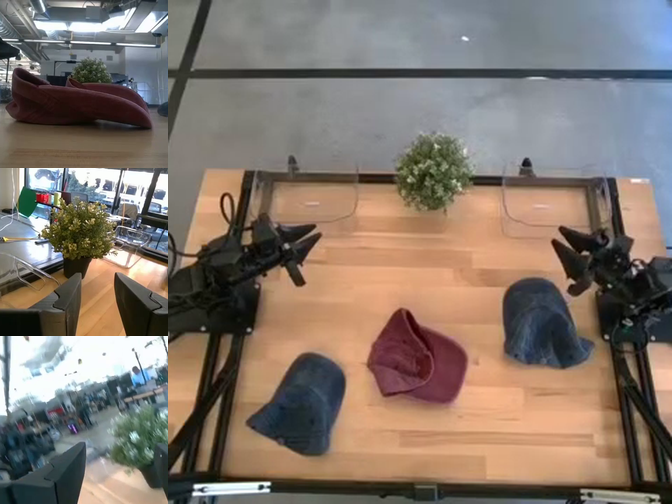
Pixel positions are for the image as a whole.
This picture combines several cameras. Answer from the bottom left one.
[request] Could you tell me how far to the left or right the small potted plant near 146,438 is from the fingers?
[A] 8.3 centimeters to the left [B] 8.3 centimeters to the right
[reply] B
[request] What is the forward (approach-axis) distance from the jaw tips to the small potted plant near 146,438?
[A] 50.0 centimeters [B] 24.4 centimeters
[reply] B
